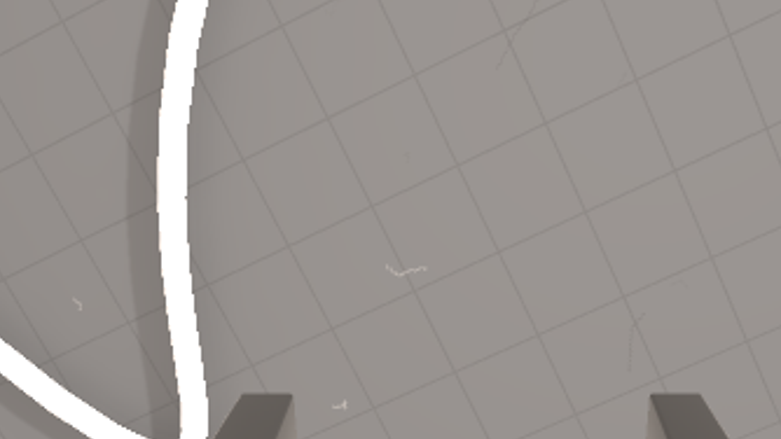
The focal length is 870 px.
pixel <24, 272> fingertip range: 13.9 cm
